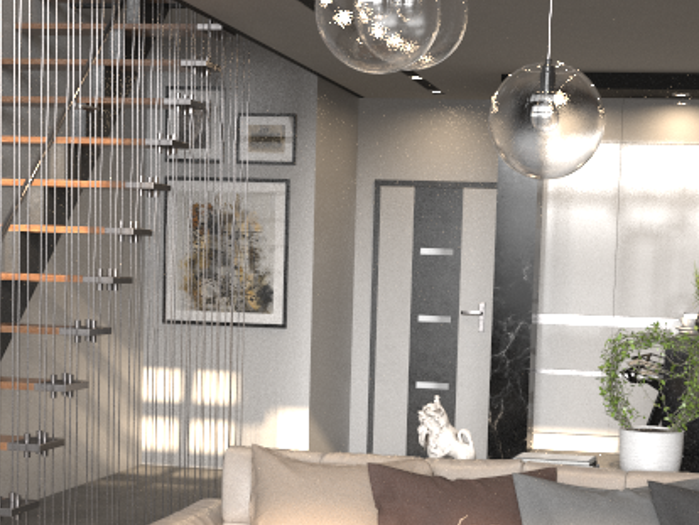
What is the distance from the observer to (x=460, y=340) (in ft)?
35.7

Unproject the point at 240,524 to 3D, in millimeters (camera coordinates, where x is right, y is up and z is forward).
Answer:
(-349, -840, 4702)

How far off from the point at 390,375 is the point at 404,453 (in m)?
0.59

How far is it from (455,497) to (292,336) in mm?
5693

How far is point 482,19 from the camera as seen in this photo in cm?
745

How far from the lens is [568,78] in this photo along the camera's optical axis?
2.98m

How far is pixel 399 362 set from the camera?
1098cm

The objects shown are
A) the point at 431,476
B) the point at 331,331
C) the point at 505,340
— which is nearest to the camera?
the point at 431,476

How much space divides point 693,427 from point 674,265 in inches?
128

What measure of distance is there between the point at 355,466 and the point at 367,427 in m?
6.57

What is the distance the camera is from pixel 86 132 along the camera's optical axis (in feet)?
25.2

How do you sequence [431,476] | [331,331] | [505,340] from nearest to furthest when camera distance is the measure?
[431,476], [505,340], [331,331]

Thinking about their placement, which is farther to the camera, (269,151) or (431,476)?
(269,151)

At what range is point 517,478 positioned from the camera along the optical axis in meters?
4.37

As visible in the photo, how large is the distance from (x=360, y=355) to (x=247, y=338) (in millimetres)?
1312

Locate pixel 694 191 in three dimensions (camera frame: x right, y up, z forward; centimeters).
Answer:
(222, 45, 948)

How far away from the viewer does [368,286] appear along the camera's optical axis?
436 inches

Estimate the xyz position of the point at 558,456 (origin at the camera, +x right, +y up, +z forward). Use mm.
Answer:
(707, -657, 4938)

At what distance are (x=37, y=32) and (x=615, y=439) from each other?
4.38 metres

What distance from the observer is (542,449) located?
9665 millimetres

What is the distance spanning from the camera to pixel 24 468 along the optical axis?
8440 millimetres

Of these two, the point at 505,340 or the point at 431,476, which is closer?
the point at 431,476
